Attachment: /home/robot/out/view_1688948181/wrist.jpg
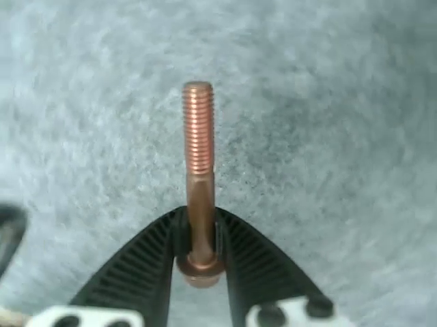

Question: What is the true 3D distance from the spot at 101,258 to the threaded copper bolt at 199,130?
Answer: 14.4 cm

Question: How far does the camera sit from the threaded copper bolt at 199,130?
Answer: 9.0 cm

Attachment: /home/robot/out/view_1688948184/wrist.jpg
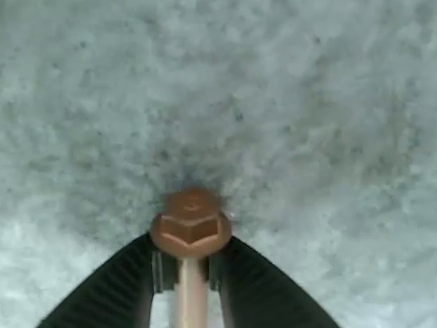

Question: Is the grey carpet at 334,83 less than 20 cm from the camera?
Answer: yes

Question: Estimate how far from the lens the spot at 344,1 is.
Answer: 9.8 cm

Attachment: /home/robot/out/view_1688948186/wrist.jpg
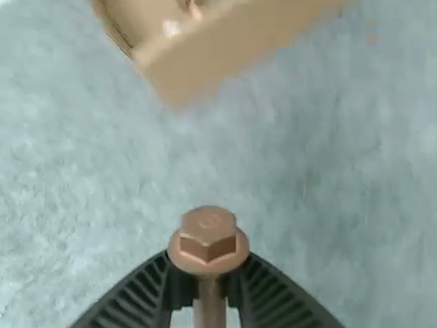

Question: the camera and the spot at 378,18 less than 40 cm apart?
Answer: yes

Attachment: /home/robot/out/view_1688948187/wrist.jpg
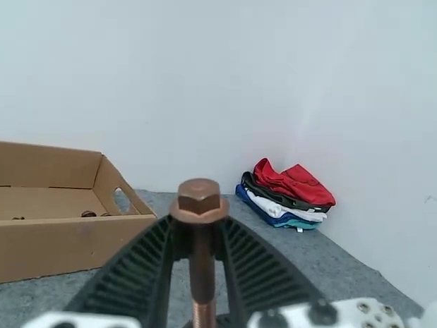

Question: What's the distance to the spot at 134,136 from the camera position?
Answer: 55.3 cm

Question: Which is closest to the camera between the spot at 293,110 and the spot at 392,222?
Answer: the spot at 392,222

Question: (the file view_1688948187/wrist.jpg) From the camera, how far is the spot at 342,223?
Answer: 71.7 cm

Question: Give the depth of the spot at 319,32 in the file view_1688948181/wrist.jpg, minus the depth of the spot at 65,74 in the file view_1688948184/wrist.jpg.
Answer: 3.3 cm

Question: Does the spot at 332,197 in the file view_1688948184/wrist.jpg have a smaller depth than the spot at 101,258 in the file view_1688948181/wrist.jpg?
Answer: yes

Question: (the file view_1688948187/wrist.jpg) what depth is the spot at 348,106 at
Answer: 72.3 cm

